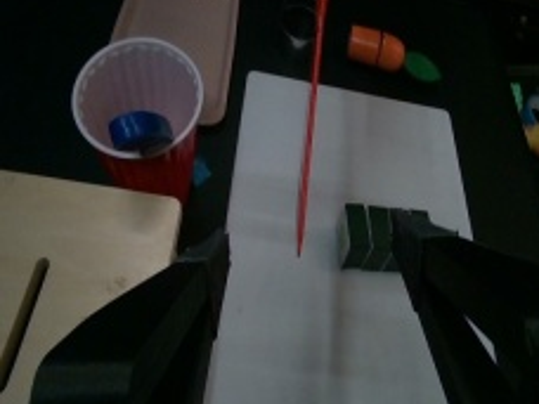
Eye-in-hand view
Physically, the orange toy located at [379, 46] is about seven centimetres in length.
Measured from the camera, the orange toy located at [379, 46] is forty-seven centimetres away.
